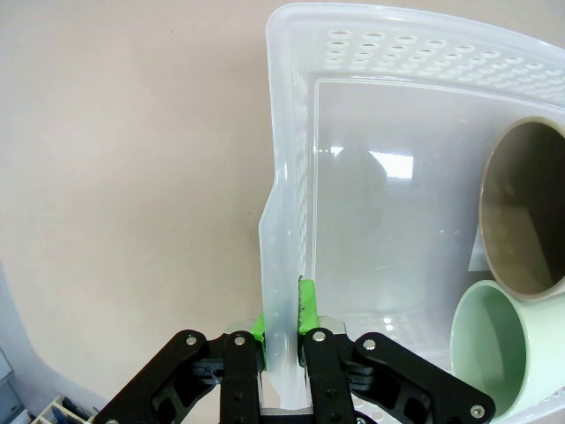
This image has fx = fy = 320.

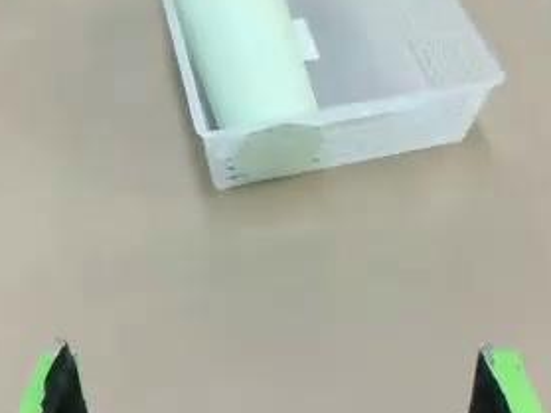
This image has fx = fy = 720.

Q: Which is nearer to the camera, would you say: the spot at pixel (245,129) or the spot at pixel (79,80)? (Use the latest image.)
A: the spot at pixel (245,129)
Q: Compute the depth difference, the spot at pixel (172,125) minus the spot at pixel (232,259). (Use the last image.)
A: 3.2 inches
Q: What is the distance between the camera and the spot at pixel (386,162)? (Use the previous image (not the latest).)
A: 7.6 inches
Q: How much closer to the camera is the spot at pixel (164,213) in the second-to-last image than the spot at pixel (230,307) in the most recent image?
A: 7.5 inches
